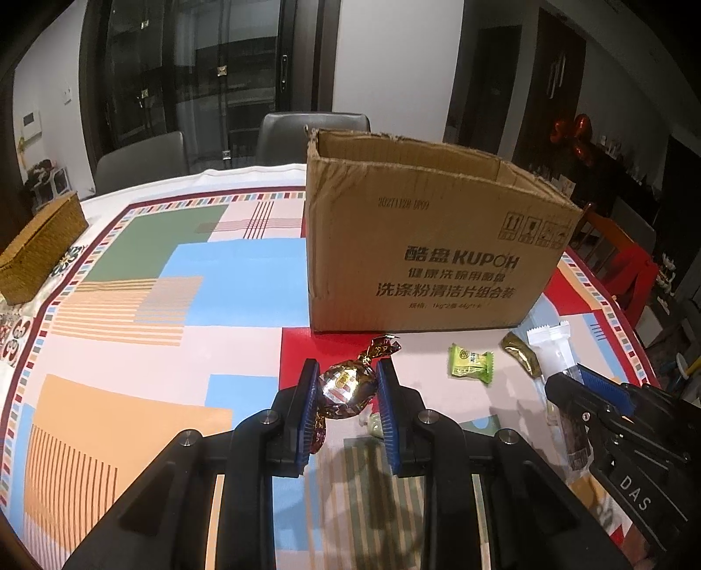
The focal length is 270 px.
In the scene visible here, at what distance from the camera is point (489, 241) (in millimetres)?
178

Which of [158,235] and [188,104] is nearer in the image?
[158,235]

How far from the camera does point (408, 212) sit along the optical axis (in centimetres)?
16.1

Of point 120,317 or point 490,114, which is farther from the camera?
point 490,114

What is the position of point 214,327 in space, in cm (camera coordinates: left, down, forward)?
(12.9, 2.8, 23.8)

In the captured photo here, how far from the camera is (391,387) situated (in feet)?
0.312

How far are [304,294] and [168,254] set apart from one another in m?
0.218

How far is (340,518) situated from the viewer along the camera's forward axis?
135mm

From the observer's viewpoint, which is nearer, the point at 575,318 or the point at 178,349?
the point at 178,349

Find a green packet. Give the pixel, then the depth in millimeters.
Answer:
(470, 366), 214 millimeters

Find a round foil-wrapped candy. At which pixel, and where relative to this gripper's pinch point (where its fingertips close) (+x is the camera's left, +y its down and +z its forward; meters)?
(348, 388), offset (-0.001, 0.002, -0.024)

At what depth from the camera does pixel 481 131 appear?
7.831ft

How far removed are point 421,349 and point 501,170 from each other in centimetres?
24.1

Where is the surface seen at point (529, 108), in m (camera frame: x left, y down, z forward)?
(-1.622, -1.685, 1.532)

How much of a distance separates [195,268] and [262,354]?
6.40 inches

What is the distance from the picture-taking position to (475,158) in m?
0.264

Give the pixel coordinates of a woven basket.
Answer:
(42,250)

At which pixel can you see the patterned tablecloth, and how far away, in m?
(145,333), 0.221 m

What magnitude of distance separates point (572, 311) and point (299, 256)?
1.304 feet

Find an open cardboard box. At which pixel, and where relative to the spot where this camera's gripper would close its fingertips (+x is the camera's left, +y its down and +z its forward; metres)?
(430, 246), offset (-0.058, -0.071, 0.049)

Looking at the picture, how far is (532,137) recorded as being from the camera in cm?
171.3

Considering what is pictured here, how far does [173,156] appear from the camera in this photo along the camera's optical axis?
1.926ft
